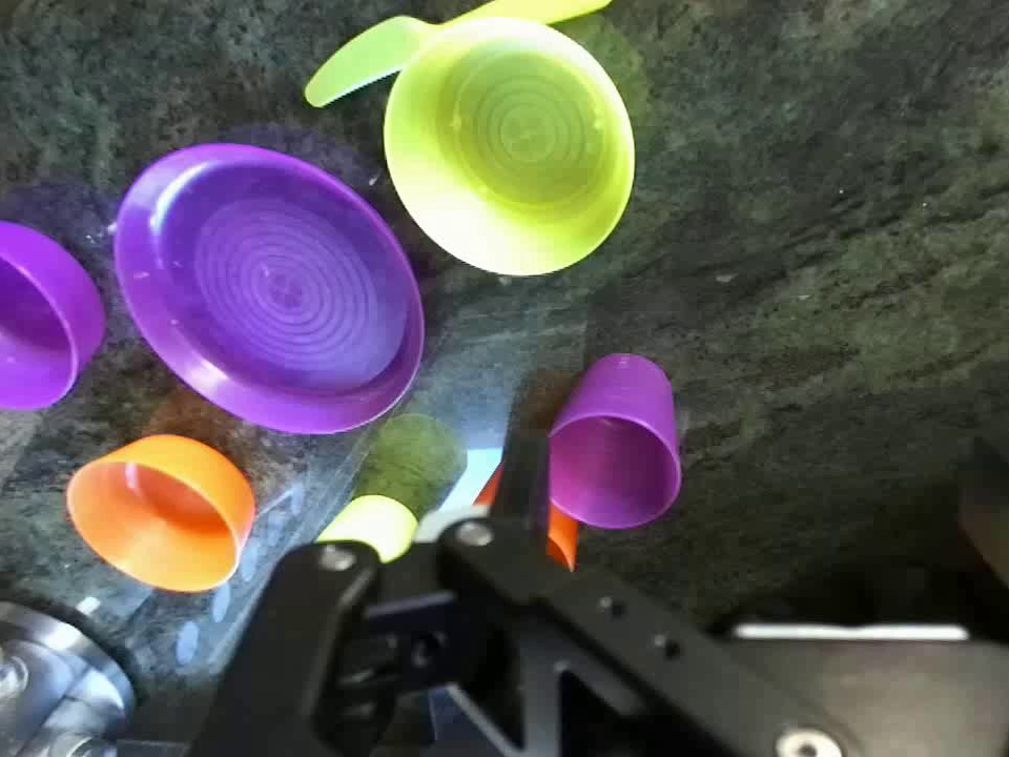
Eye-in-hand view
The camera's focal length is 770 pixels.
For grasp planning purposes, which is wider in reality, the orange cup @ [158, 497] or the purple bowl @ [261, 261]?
purple bowl
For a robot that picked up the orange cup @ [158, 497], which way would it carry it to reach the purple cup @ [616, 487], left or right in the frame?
right
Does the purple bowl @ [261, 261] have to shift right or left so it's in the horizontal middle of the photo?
right
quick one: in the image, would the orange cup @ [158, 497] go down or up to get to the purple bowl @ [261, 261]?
up
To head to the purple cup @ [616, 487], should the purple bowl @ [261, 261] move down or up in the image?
down
